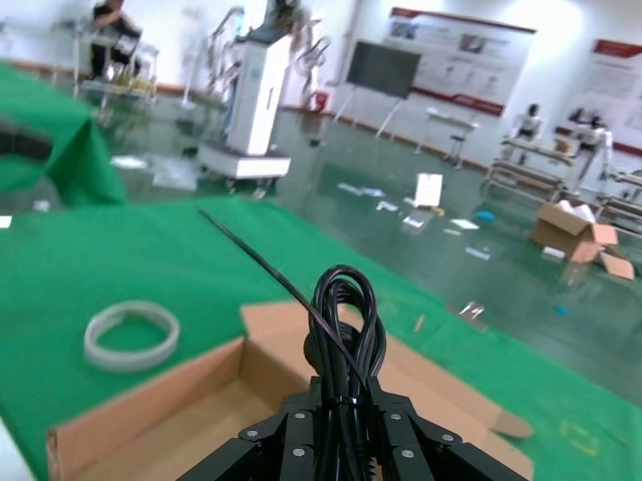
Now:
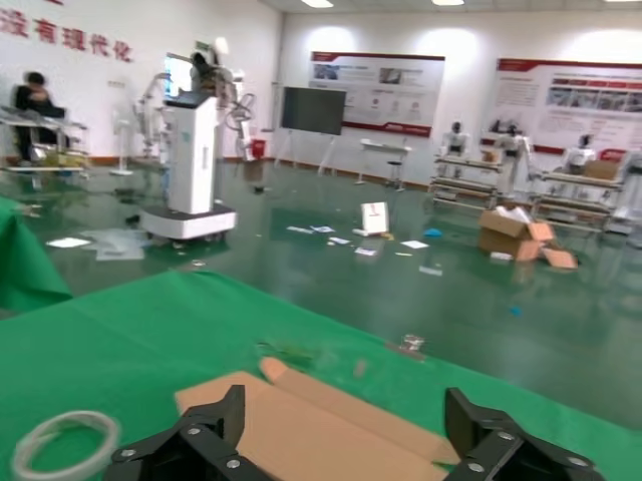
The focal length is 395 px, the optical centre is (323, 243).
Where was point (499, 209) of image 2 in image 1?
[562, 204]
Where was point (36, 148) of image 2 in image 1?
[109, 67]
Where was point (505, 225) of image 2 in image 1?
[566, 221]
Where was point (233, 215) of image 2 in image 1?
[288, 163]
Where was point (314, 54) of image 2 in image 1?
[394, 9]
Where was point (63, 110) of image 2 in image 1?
[139, 33]
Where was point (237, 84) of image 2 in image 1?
[313, 27]
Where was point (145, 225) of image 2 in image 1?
[202, 158]
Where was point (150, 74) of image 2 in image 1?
[226, 8]
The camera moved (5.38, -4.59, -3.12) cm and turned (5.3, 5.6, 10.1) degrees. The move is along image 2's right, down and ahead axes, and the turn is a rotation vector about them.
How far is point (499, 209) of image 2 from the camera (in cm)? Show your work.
Same point in image 1: (562, 204)
Lens distortion: small
Without the rotation = (562, 204) rotated by (-5.3, -5.6, -10.1) degrees = (504, 206)
Shift in x = 504 - 499 = 5 px, too small to triangulate
Depth by eye ≈ 406.8 cm
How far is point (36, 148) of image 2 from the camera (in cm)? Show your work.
Same point in image 1: (109, 67)
Lens distortion: small
Without the rotation = (109, 67) rotated by (-5.3, -5.6, -10.1) degrees = (38, 144)
Shift in y = 144 - 148 = -4 px, too small to triangulate
Depth by eye ≈ 457.8 cm
